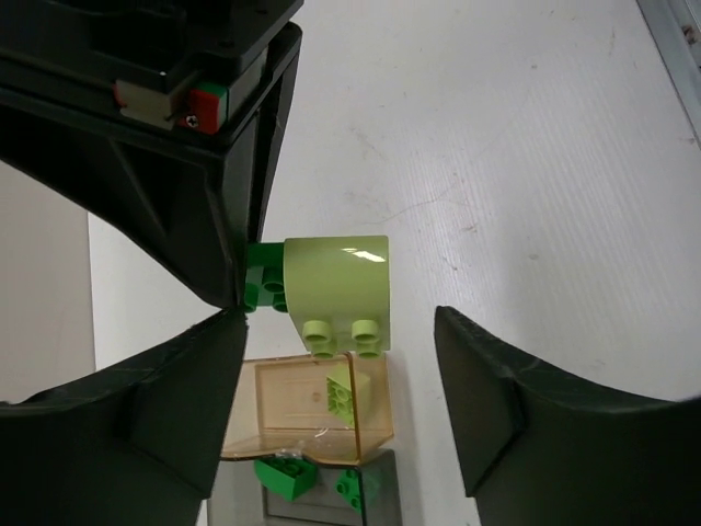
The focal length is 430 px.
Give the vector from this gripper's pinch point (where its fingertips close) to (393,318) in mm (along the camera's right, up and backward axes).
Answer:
(40, -26, -220)

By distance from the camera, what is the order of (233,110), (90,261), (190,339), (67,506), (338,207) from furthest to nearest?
(90,261) → (338,207) → (190,339) → (233,110) → (67,506)

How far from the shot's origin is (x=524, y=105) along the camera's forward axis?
13.08 inches

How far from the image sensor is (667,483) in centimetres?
4.5

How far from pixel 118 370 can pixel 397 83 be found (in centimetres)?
36.9

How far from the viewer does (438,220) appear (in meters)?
0.358

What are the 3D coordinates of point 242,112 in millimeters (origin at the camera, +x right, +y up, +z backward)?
(-24, 33, -91)

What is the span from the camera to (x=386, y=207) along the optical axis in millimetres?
385

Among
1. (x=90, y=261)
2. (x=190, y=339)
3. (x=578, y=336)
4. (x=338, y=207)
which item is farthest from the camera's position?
(x=90, y=261)

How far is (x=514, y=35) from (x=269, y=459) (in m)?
0.417

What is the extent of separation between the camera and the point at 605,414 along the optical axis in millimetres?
50

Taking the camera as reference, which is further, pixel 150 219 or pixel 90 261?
pixel 90 261

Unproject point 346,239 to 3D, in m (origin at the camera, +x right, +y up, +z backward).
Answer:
(-0.002, 0.009, -0.132)

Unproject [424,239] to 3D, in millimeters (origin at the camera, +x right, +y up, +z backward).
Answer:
(60, 25, -362)

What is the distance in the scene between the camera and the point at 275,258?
0.143 metres

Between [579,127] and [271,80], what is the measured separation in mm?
285

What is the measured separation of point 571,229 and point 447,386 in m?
0.223

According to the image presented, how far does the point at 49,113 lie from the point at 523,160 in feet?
1.031

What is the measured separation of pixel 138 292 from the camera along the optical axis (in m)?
0.558

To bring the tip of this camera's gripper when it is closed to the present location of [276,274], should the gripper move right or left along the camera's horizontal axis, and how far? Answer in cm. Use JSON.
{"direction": "left", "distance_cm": 2.0}

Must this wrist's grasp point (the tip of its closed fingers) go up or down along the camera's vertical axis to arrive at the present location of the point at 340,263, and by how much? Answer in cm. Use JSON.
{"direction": "up", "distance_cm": 1.8}

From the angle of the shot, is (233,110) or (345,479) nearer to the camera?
(233,110)

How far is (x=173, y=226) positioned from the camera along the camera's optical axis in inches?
4.80

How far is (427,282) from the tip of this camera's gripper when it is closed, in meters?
0.218

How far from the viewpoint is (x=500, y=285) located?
1.073ft

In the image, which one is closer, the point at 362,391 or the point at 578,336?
the point at 578,336
